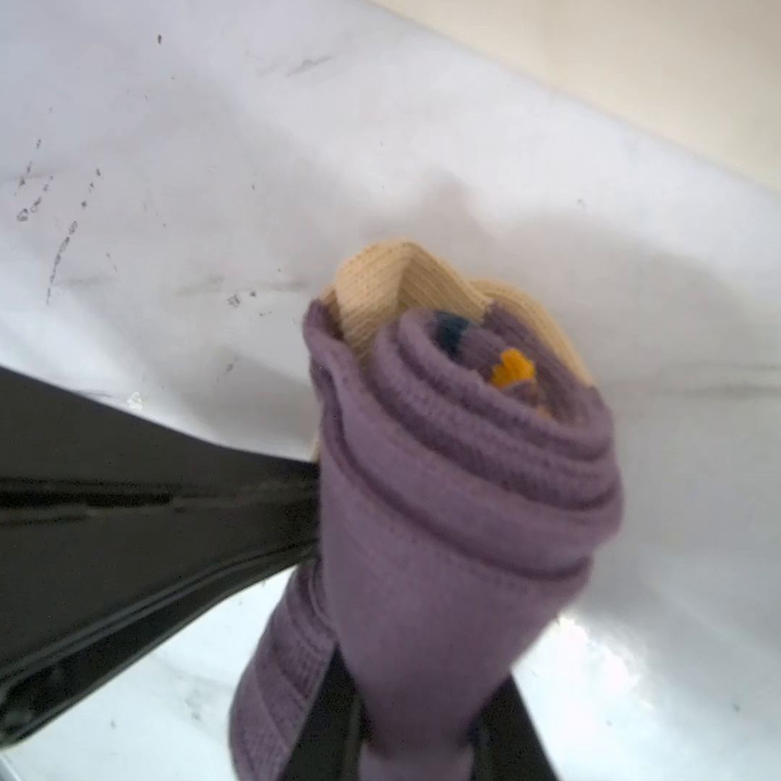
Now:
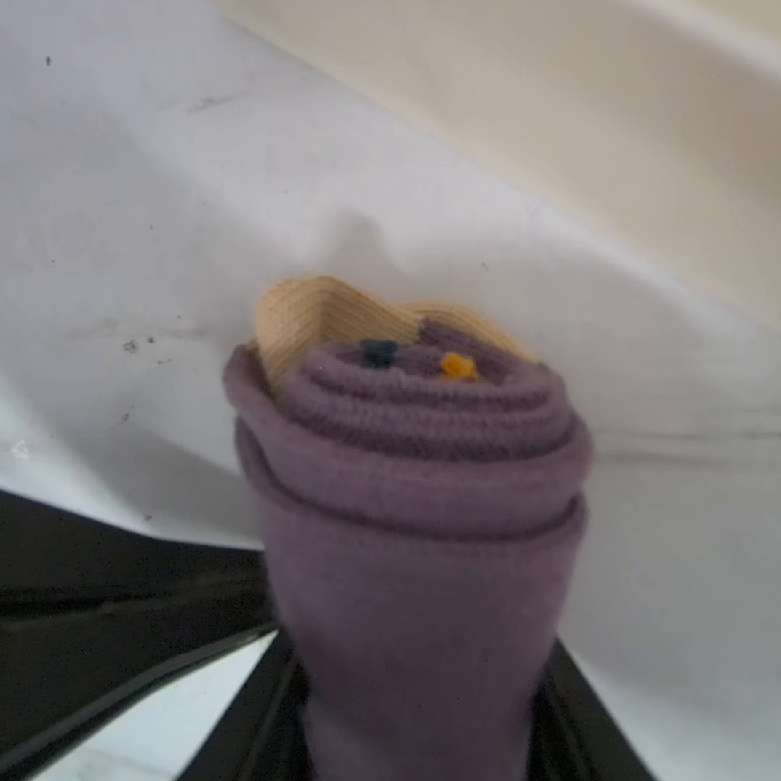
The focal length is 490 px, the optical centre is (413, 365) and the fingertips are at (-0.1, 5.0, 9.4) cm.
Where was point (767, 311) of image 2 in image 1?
out of view
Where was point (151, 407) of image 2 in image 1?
[251, 355]
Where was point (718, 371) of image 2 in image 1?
out of view
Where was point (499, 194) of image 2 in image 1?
[594, 135]
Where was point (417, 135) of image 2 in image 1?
[510, 83]
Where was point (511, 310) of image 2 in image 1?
[606, 248]
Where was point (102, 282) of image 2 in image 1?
[208, 242]
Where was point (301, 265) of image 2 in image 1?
[391, 220]
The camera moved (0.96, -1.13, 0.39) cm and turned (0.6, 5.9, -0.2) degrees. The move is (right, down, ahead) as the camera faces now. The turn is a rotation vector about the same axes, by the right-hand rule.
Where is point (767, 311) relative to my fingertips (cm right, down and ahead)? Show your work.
Match in image 1: out of view, so can't triangulate
Depth by eye ≈ 8.9 cm
Right of the camera = (x - centre x) · depth / focal length = (767 - 413) · 8.9 / 490 = 6.4 cm
Down from the camera = (y - centre y) · depth / focal length = (311 - 365) · 8.9 / 490 = -1.0 cm
From the fingertips = (right, down, depth) - fingertips = (6.4, -1.0, 8.9) - (-0.1, 5.0, 9.4) = (6.5, -6.0, -0.5) cm
Between the fingers? no
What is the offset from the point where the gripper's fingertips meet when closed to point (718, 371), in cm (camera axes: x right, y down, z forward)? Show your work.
Match in image 1: out of view, so can't triangulate
Depth by eye ≈ 9.3 cm
Right of the camera = (x - centre x) · depth / focal length = (718 - 413) · 9.3 / 490 = 5.8 cm
Down from the camera = (y - centre y) · depth / focal length = (371 - 365) · 9.3 / 490 = 0.1 cm
From the fingertips = (right, down, depth) - fingertips = (5.8, 0.1, 9.3) - (-0.1, 5.0, 9.4) = (5.9, -4.9, -0.1) cm
Between the fingers? no
